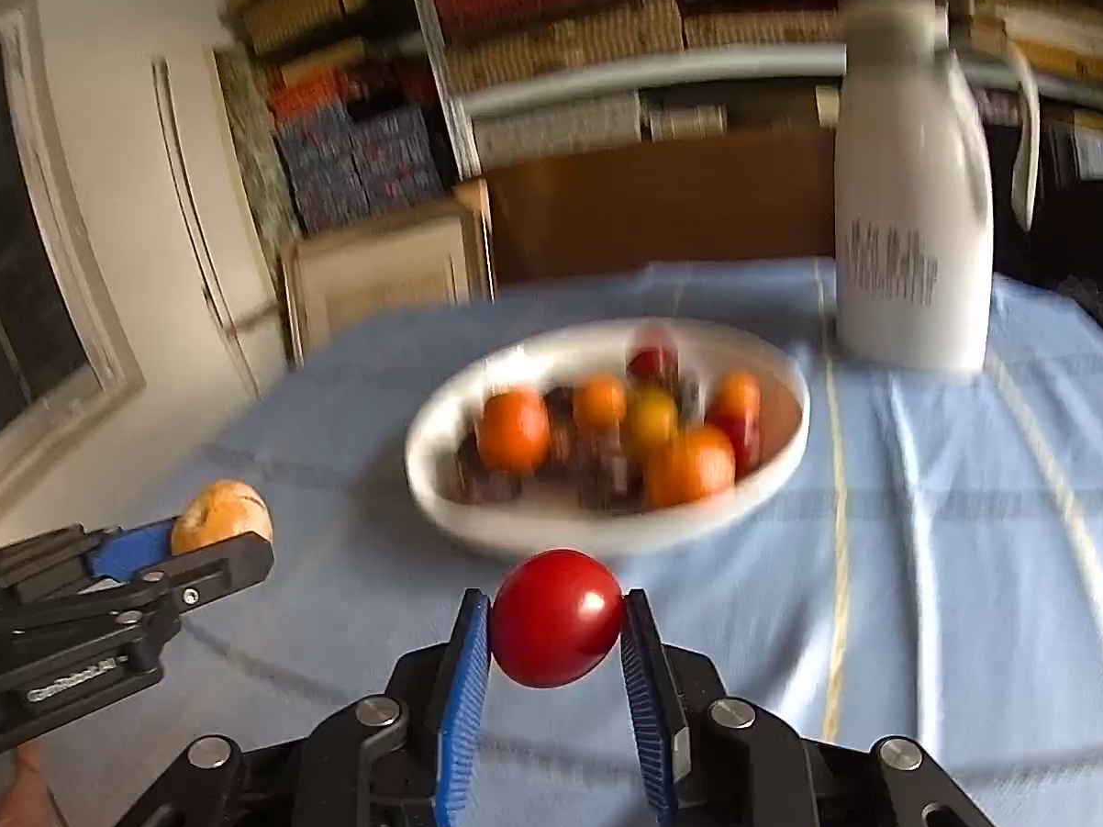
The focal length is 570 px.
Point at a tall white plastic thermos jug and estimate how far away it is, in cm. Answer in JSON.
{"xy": [912, 175], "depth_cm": 30.3}
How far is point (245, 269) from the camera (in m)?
1.352
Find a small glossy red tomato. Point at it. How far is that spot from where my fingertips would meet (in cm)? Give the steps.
Where the fingertips would meet: pixel (561, 618), depth: about 12.9 cm
Small glossy red tomato: pixel (555, 619), depth: about 11.5 cm
Forward = object depth - fingertip depth = 11.5 - 12.9 = -1.4 cm
Right of the fingertips: about -0.1 cm
Down from the fingertips: about -0.4 cm
Total distance = sqrt(forward^2 + right^2 + down^2) = sqrt((-1.4)^2 + (-0.1)^2 + (-0.4)^2) = 1.5 cm
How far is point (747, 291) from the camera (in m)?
0.567
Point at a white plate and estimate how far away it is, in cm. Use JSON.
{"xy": [540, 353], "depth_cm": 45.8}
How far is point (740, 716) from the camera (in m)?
0.073
